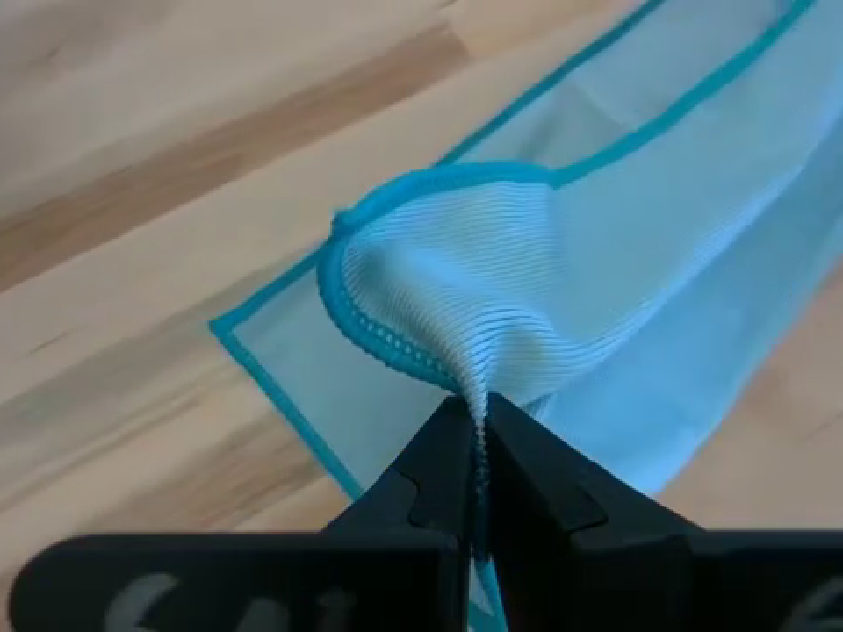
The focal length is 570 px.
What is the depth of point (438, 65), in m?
0.28
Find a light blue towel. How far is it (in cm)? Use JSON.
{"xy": [578, 271], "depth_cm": 23.0}
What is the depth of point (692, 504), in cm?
22.4
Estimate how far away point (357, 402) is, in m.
0.23
